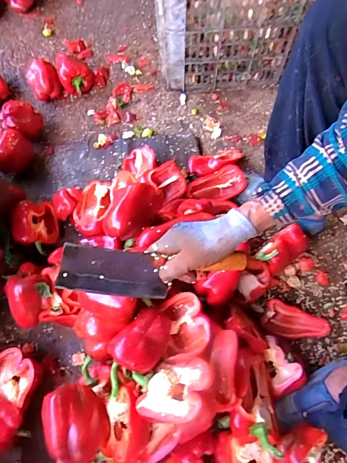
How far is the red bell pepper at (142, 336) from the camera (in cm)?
51.6
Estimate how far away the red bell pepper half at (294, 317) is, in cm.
66.0
